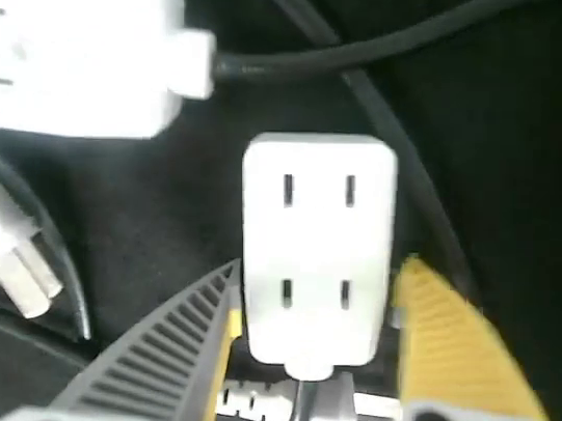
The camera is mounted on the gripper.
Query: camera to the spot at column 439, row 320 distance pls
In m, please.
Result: 0.100
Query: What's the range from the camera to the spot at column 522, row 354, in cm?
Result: 13.5
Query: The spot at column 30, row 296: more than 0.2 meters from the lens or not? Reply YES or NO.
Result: NO.
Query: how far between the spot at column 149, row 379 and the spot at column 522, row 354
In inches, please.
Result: 4.1
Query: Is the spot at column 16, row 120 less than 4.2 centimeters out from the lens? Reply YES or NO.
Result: NO.
